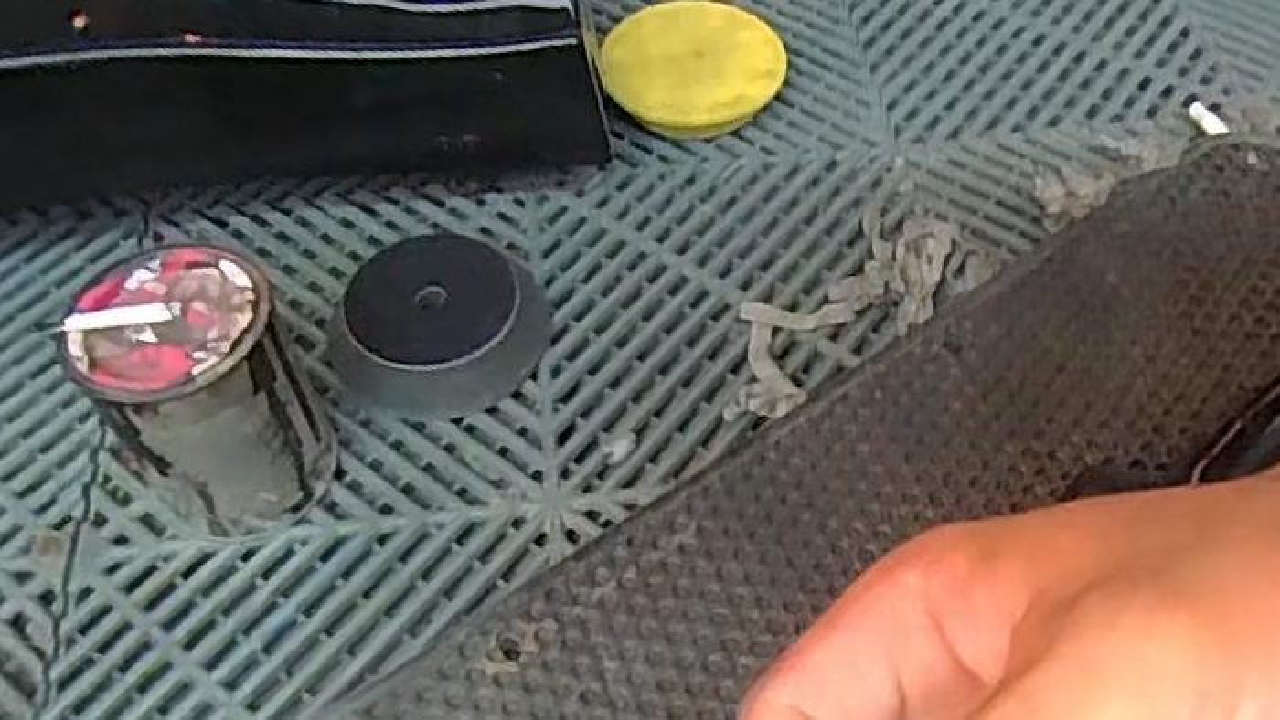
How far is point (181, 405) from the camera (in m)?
0.405
